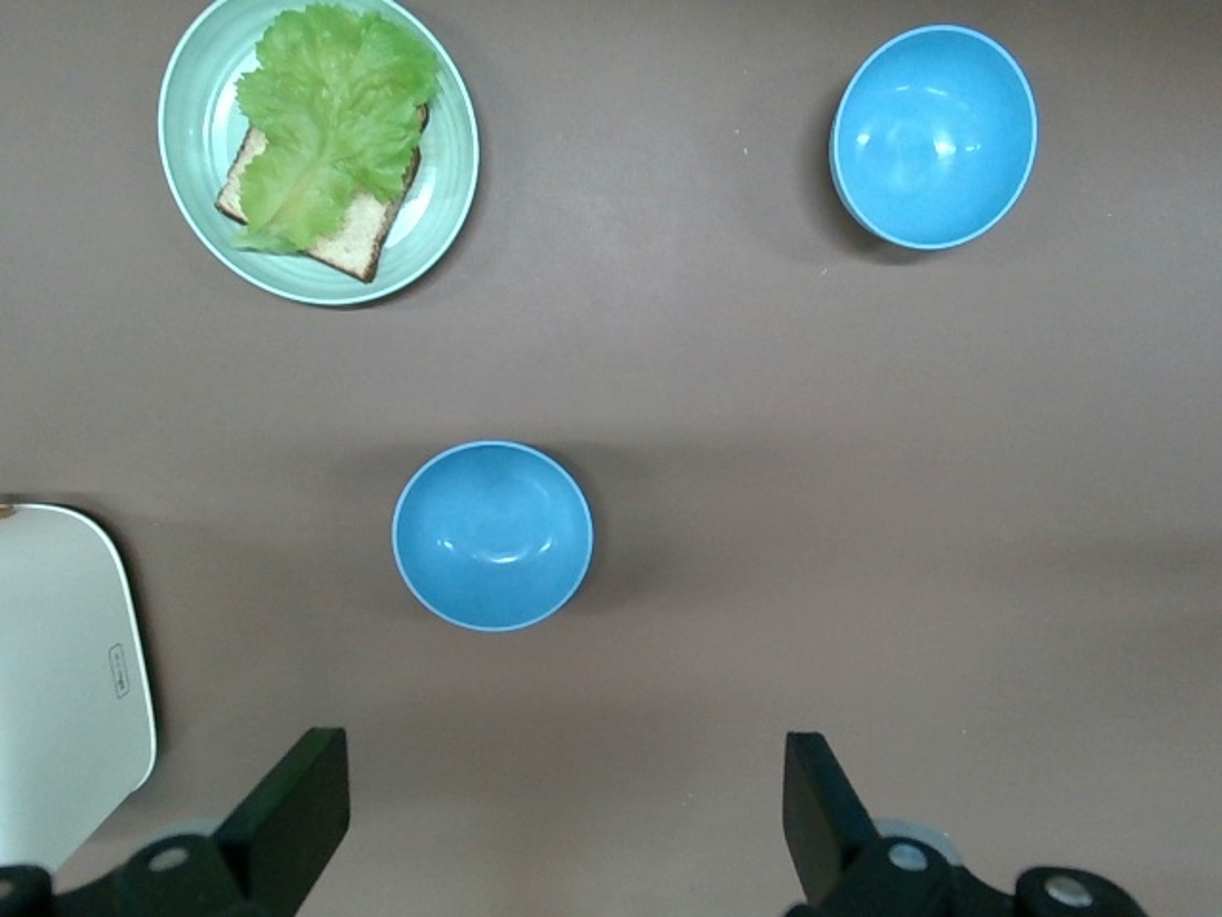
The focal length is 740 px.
Looking at the blue bowl at (936,119), how wide is it, in cm? Format: JSON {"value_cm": 13.1}
Using depth, how far is the blue bowl at (936,119) from the green bowl at (201,125), in cm? Format: JSON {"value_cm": 49.2}
From where this photo was taken, how far away is the green bowl at (201,125), in cm? Format: JSON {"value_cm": 47.7}
